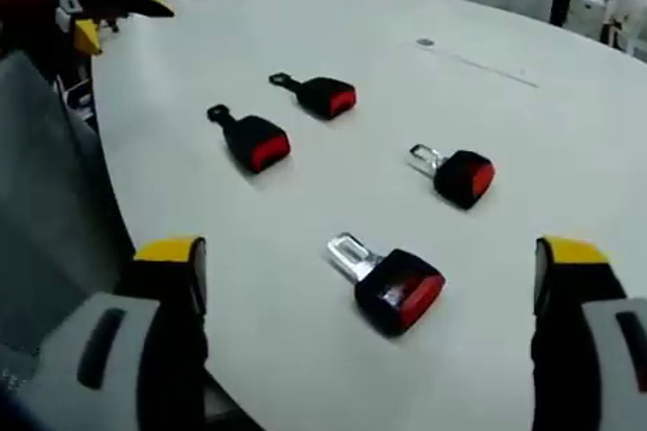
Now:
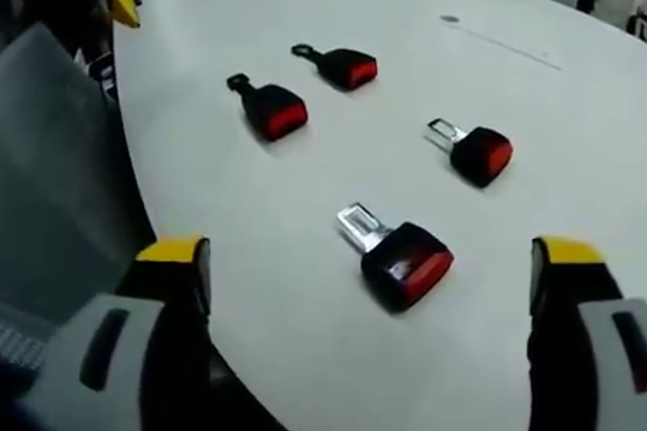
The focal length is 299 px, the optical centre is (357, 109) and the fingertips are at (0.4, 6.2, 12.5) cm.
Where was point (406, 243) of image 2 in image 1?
[398, 270]
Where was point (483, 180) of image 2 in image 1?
[467, 202]
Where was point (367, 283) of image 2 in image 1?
[362, 310]
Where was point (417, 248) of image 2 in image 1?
[410, 273]
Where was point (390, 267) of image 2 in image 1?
[384, 294]
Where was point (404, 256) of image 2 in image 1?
[398, 282]
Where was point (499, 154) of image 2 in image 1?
[481, 176]
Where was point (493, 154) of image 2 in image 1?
[476, 176]
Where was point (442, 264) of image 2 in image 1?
[435, 288]
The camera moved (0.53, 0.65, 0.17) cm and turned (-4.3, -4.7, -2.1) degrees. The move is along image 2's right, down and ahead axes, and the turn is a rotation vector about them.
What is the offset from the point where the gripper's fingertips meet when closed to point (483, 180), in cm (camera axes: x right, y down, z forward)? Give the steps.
Match in image 1: (467, 202)
Lens distortion: small
With the camera's turn undone = (467, 202) rotated by (4.3, 4.7, 2.1) degrees = (490, 185)
Shift in x = 490 − 483 = 7 px, too small to triangulate
Depth ≈ 23.7 cm
Right of the camera ≈ 10.9 cm
Down from the camera ≈ 6.1 cm
From the fingertips = (right, down, depth) − fingertips = (10.9, 6.1, 23.7) − (0.4, 6.2, 12.5) = (10.5, -0.1, 11.2) cm
Between the fingers? no
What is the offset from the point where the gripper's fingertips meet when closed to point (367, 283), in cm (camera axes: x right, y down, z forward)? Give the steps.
Match in image 1: (362, 310)
Lens distortion: too large to triangulate
Depth ≈ 17.9 cm
Right of the camera ≈ 0.7 cm
Down from the camera ≈ 11.9 cm
From the fingertips = (right, down, depth) − fingertips = (0.7, 11.9, 17.9) − (0.4, 6.2, 12.5) = (0.3, 5.7, 5.4) cm
Between the fingers? no
